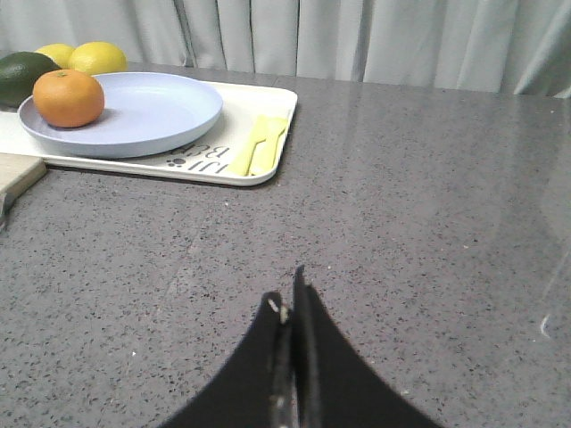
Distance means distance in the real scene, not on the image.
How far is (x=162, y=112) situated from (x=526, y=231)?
0.440 m

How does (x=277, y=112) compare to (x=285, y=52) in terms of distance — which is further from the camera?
(x=285, y=52)

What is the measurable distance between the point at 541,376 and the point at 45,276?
334 millimetres

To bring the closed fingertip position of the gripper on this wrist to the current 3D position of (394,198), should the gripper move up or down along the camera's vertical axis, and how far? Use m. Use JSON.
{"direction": "up", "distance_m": 0.037}

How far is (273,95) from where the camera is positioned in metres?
0.633

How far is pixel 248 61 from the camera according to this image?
0.733 meters

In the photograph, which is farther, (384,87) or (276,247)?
(384,87)

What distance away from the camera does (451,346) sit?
0.283 meters

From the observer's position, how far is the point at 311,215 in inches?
15.59

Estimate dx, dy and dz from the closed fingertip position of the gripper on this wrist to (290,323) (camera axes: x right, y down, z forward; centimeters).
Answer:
(-0.1, -0.6, -2.2)

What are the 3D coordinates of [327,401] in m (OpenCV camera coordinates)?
(0.007, 0.030, 0.067)

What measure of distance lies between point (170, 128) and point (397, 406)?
510 mm

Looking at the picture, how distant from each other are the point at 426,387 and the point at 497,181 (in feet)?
0.922

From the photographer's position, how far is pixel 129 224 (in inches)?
14.57

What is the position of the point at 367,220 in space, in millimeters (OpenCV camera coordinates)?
(76, 15, 394)

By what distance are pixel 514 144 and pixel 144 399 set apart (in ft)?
1.647

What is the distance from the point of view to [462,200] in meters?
0.430

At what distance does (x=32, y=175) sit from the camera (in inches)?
16.47

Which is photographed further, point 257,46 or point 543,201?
point 257,46

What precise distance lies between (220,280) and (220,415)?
0.854ft

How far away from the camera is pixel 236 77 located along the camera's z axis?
0.720 meters

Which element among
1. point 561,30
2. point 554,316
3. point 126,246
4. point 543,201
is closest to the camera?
point 554,316

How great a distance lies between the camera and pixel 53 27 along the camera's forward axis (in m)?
0.760

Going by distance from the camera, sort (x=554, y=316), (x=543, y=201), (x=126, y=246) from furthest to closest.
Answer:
(x=543, y=201) > (x=126, y=246) > (x=554, y=316)

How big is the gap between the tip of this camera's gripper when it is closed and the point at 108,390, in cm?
18.1

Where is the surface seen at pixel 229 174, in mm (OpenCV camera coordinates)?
(-52, -29, 435)

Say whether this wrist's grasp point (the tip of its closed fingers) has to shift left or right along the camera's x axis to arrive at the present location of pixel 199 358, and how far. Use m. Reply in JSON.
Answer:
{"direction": "left", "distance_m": 0.053}
